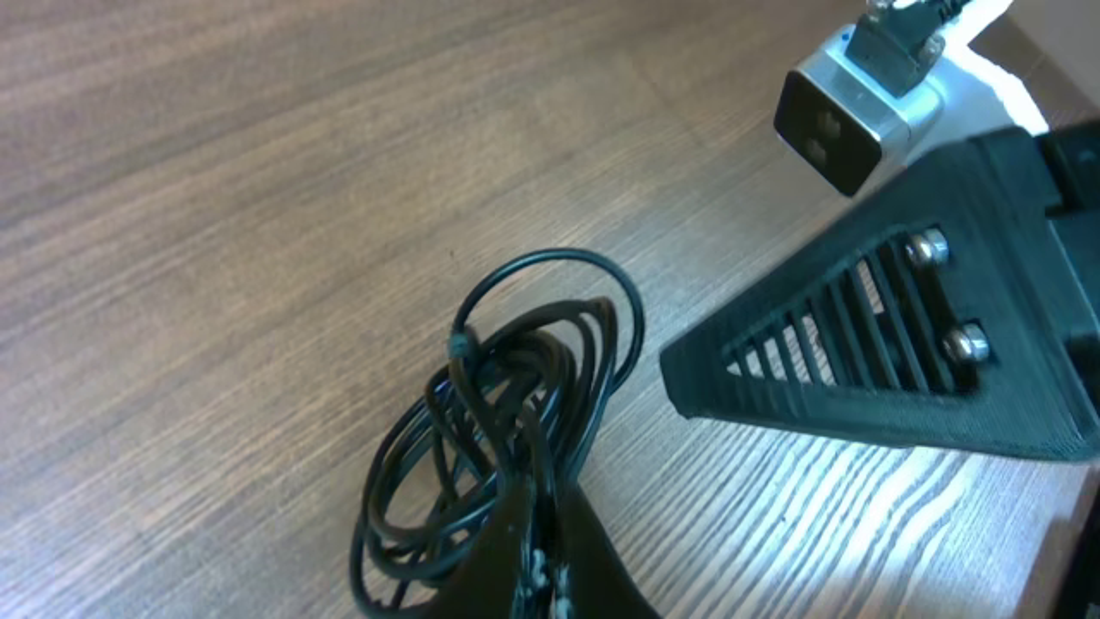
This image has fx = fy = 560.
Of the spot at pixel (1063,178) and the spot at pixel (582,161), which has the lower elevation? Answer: spot at pixel (582,161)
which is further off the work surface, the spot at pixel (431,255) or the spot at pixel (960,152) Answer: spot at pixel (960,152)
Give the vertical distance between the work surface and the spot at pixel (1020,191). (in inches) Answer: 8.2
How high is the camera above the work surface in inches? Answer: 10.6
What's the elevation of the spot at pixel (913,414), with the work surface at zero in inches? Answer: 7.2
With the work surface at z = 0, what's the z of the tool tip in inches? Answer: 6.8
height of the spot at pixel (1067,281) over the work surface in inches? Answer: 8.2
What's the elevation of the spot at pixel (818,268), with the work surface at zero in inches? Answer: 7.1
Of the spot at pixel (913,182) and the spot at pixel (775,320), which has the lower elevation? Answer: spot at pixel (775,320)
